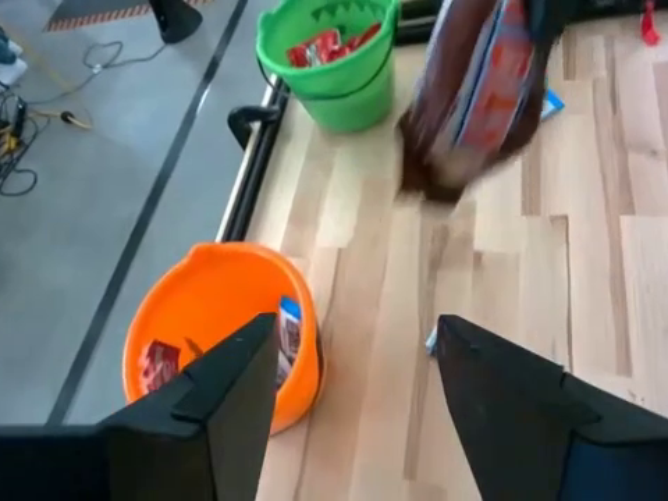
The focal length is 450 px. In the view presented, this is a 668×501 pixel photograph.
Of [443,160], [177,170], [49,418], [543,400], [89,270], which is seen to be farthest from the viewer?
[177,170]

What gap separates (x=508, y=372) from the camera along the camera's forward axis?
7.6 cm

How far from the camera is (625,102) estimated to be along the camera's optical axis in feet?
1.645

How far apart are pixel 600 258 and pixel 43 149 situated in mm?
2757

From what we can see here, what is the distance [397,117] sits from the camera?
58.9 cm

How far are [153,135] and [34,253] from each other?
0.781 metres

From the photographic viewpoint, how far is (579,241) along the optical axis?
442mm

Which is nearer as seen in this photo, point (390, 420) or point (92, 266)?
point (390, 420)

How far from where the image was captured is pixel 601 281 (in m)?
0.419

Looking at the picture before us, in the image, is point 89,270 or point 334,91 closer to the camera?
point 334,91

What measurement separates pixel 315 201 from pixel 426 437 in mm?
300

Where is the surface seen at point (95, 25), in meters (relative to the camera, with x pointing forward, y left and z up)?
(2.913, 1.578, 1.486)

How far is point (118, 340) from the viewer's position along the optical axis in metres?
1.635

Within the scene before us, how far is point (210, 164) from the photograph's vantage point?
6.341 ft

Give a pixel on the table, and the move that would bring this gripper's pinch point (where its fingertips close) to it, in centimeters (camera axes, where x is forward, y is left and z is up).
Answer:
(510, 265), offset (34.2, -16.8, 0.6)

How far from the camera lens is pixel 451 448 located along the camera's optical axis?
38.8 cm

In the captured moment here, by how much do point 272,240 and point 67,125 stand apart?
2456 mm

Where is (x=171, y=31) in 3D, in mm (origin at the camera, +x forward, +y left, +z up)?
(2453, 896, 1209)
